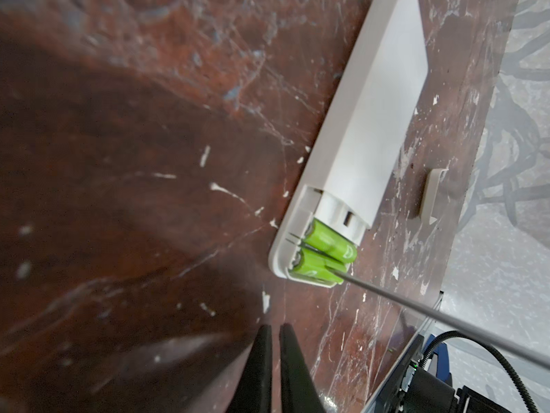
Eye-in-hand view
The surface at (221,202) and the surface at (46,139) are 0.041 m apart.
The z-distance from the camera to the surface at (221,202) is 0.073 m.
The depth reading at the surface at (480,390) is 0.539 m.
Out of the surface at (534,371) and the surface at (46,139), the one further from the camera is the surface at (534,371).
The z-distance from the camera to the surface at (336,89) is 0.103 m.
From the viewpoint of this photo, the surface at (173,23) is 0.054 m away.
